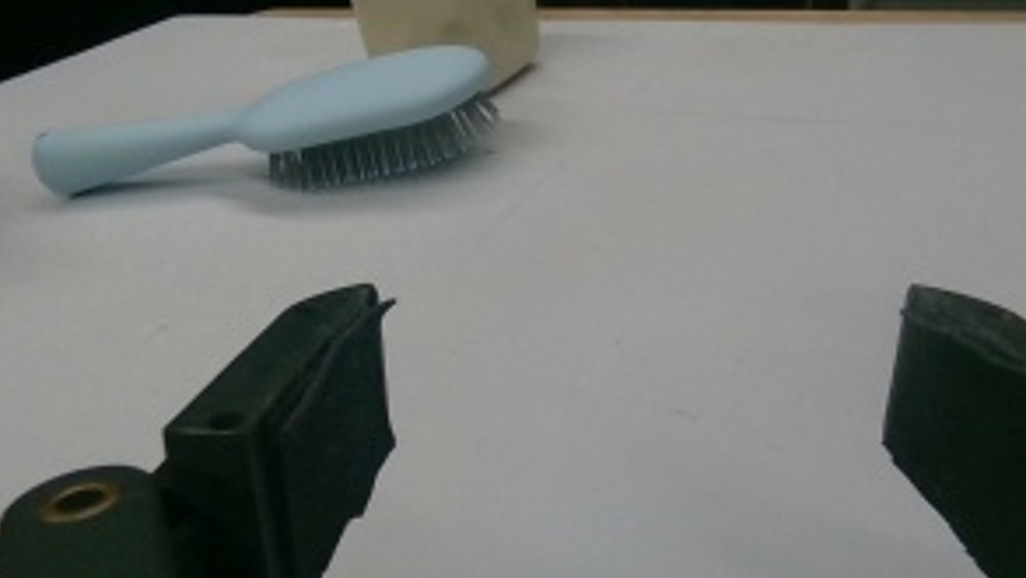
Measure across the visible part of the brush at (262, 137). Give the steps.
Actual span: about 21.4 cm
Opposite edges: (39, 177), (484, 98)
Span in pixels = sqrt((484 - 39)^2 + (177 - 98)^2) = 452 px
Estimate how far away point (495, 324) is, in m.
0.242
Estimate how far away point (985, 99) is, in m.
0.339
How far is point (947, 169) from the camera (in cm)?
28.9
